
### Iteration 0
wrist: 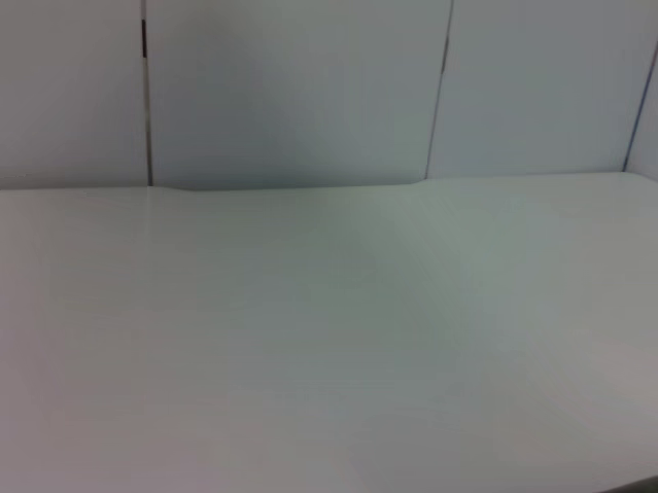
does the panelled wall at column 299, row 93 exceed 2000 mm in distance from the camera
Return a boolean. False
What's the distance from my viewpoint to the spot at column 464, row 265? 638 mm.
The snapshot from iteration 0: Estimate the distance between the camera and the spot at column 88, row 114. 718 mm.
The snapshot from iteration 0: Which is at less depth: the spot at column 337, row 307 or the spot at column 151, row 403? The spot at column 151, row 403.

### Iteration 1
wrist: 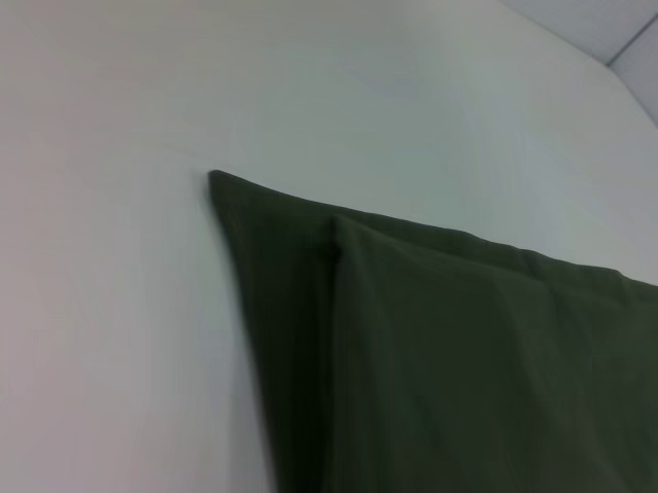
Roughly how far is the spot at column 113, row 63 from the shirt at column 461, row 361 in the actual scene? 242 mm.
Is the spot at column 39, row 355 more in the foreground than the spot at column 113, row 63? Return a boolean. True
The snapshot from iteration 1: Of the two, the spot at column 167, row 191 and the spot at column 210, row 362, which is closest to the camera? The spot at column 210, row 362.

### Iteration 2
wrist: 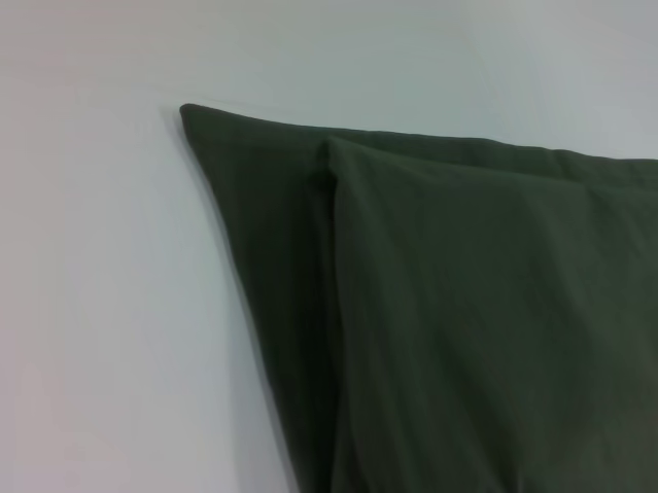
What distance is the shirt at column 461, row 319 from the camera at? 275 mm.
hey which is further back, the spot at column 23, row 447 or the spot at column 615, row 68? The spot at column 615, row 68.
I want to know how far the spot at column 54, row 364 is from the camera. 192 mm.

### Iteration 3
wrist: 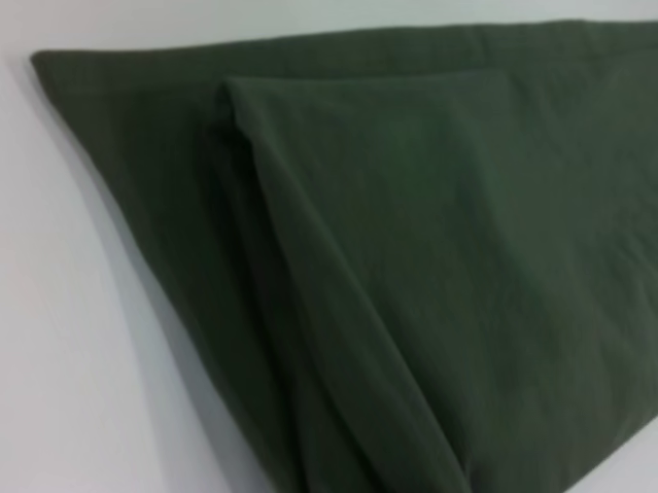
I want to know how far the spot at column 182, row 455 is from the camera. 190 mm.
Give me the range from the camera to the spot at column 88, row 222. 206 mm.
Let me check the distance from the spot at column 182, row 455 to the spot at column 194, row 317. 43 mm.
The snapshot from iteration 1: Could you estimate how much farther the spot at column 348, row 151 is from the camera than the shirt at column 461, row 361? 79 mm.
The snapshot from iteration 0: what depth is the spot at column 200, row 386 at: 421 mm.
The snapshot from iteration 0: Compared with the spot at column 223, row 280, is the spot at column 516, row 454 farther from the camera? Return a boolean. False
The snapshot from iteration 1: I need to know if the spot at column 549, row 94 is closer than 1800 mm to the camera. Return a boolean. True
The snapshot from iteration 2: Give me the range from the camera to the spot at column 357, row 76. 367 mm.
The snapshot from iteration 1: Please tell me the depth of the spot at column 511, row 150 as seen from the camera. 575 mm.
